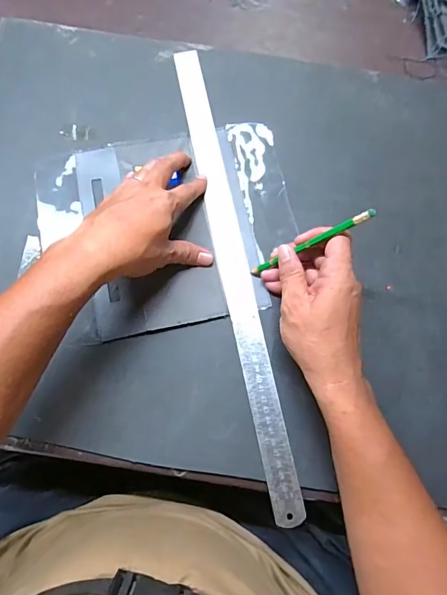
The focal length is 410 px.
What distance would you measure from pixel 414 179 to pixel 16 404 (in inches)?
18.13

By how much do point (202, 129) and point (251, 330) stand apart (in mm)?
240

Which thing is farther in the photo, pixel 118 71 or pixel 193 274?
pixel 118 71

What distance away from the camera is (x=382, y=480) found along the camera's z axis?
1.034 feet

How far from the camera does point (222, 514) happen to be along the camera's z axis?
0.442m

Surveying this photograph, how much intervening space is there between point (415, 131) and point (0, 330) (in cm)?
48.0

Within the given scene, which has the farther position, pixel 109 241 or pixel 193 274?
pixel 193 274

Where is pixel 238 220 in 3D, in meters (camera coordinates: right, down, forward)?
(0.016, -0.083, 0.441)

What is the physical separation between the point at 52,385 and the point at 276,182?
1.036 ft

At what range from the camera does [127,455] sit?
382mm

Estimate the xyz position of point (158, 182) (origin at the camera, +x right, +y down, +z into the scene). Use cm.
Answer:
(-6.2, -11.1, 39.2)

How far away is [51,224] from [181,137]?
0.175 m

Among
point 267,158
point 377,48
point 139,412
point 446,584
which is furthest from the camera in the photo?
point 377,48

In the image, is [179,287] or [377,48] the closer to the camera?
[179,287]

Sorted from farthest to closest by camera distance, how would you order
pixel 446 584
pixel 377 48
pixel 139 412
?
pixel 377 48 > pixel 139 412 > pixel 446 584

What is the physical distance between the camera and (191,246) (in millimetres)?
412

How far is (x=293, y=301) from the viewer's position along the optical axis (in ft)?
1.157

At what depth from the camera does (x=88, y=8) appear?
1.711 feet

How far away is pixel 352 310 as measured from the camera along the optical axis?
34.5cm

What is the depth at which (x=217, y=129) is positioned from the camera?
46.6 cm

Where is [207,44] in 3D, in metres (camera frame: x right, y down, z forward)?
(-0.020, -0.311, 0.501)

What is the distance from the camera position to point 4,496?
454mm

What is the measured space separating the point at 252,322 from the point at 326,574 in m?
0.275
